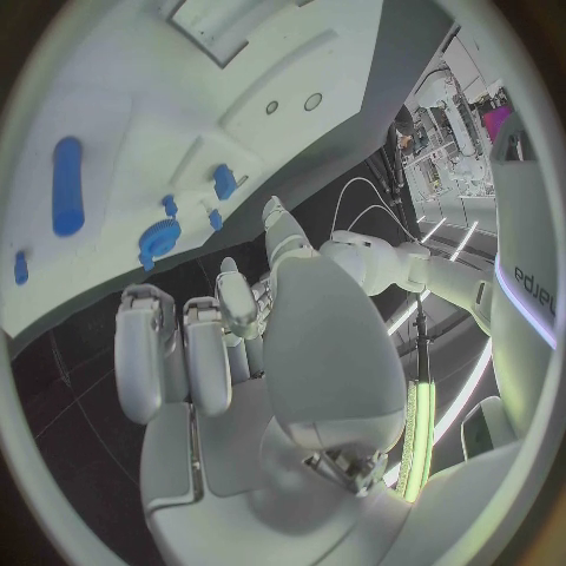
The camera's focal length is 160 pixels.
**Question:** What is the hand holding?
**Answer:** The hand doesn't appear to be holding anything.

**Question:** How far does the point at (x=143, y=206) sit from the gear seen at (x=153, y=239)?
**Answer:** It's about 5.2 cm.

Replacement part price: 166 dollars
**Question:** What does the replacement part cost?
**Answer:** 166 dollars

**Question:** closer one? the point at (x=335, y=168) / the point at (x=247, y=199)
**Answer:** The point at (x=247, y=199) is closer to the camera.

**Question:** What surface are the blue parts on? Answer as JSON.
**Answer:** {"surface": "white board"}

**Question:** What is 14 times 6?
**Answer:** 84

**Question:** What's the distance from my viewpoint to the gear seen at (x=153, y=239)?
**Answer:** The gear seen at (x=153, y=239) sits about 16.5 cm away.

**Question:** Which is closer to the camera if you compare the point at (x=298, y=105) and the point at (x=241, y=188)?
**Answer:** The point at (x=298, y=105) is closest.

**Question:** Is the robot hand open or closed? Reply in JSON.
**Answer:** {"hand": "open"}

